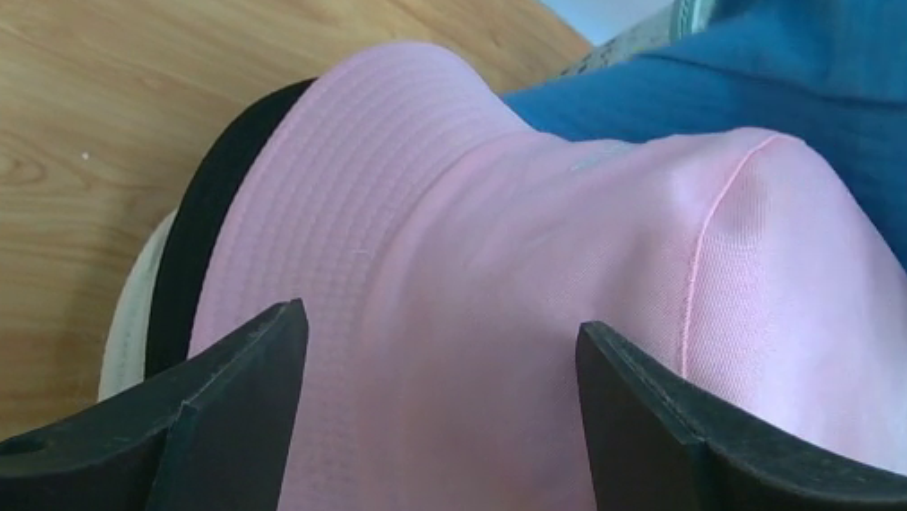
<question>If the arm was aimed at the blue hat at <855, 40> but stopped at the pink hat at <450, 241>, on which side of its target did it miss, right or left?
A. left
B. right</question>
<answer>A. left</answer>
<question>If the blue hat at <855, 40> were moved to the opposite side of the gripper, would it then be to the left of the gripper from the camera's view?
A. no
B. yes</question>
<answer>B. yes</answer>
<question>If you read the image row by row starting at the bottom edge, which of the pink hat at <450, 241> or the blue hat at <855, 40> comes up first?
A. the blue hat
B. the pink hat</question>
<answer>B. the pink hat</answer>
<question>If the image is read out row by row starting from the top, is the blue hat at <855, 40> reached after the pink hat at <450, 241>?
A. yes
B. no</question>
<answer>B. no</answer>
